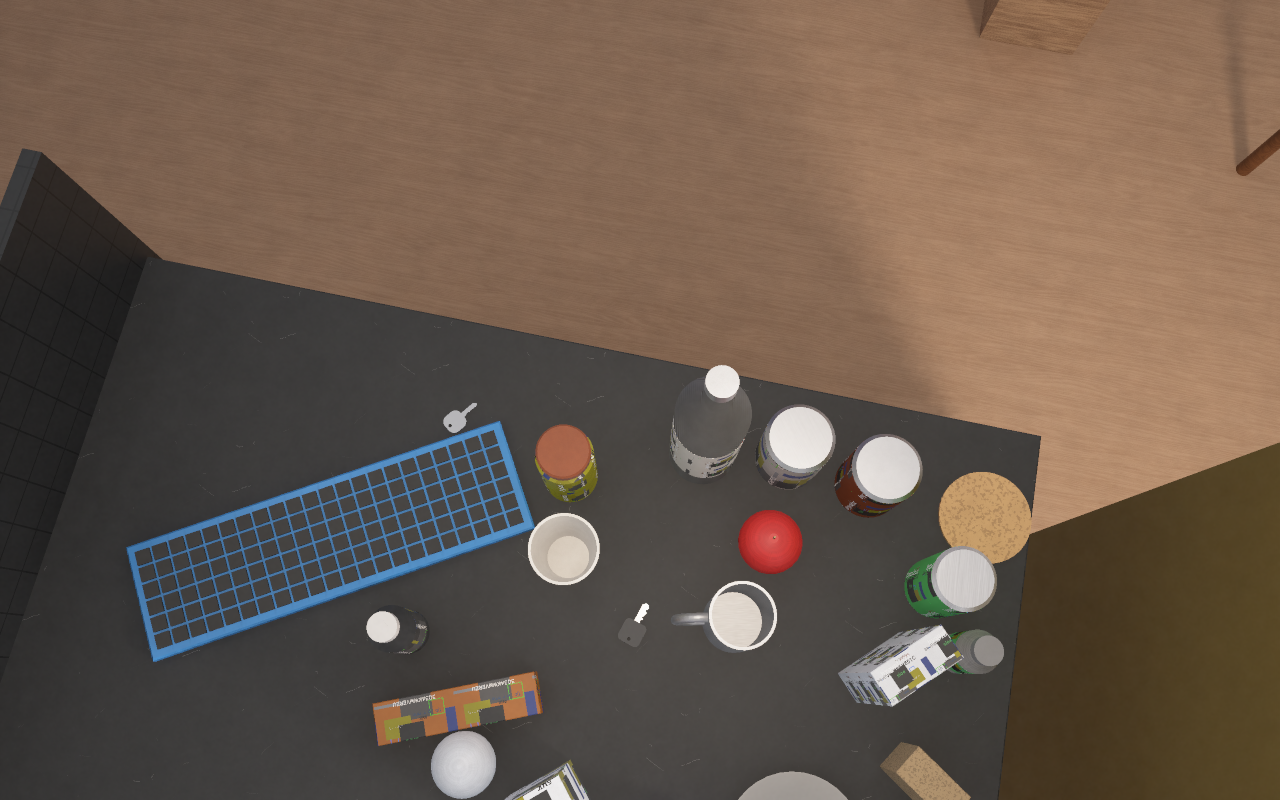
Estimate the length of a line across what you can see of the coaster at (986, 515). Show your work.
Actual size ≈ 10.4 cm
Endpoints: (941, 498), (1029, 532)
Apparent size = √((1029 - 941)² + (532 - 498)²) = 94 px
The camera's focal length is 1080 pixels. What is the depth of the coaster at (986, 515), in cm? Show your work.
Distance = focal length × actual size / apparent size = 1080 × 10.4 / 94 = 119.5 cm
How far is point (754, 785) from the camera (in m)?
1.13
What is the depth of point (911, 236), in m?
2.12
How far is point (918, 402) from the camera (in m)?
2.04
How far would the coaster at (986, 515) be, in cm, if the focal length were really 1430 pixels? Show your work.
Distance = focal length × actual size / apparent size = 1430 × 10.4 / 94 = 158.2 cm
